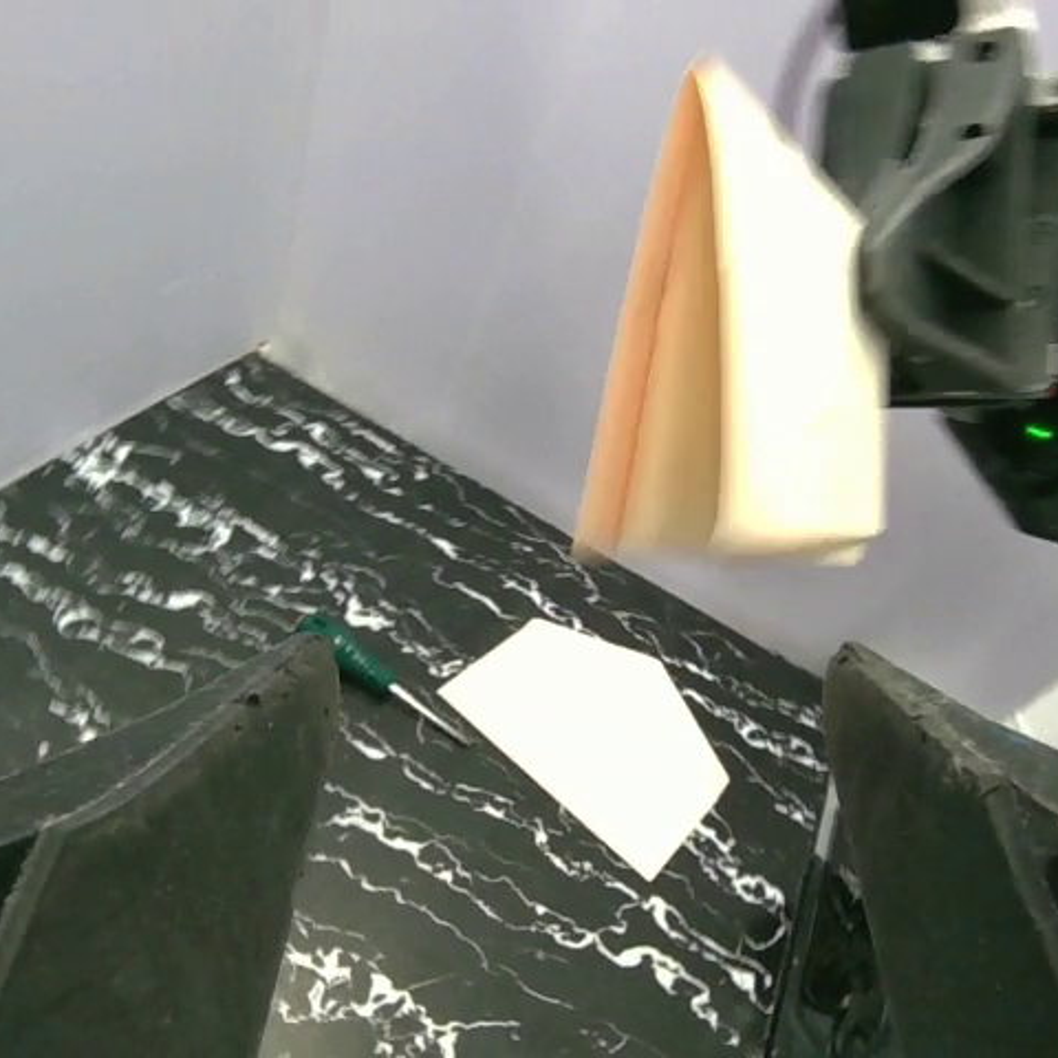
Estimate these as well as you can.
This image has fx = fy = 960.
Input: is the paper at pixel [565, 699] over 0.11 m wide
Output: Yes.
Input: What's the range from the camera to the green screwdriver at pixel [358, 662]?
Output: About 0.730 m.
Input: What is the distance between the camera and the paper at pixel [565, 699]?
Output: About 0.807 m.
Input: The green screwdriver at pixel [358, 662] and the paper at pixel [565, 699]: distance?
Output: About 0.180 m.
